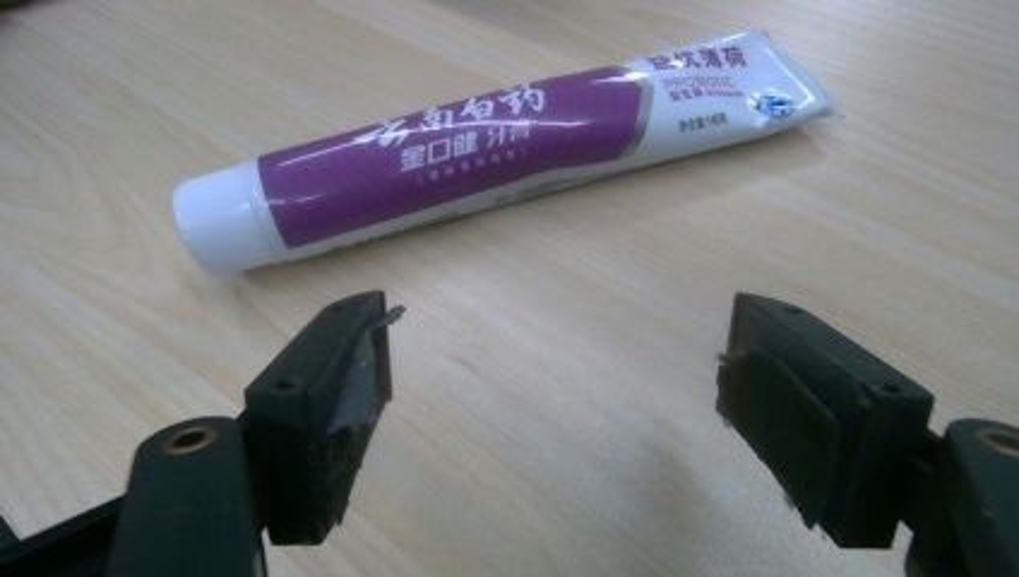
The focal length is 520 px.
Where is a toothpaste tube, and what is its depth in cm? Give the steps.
Pixel: (493, 150)
Edge pixels: (180, 231), (800, 68)
Size in pixels = √((800 − 180)² + (231 − 68)²) = 641 px
Real size ≈ 19.0 cm
Depth = focal length × real size / size in pixels = 520 × 19.0 / 641 = 15.4 cm
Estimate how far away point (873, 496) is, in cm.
6.6
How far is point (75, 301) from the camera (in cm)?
15.8
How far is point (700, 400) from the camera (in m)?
0.13
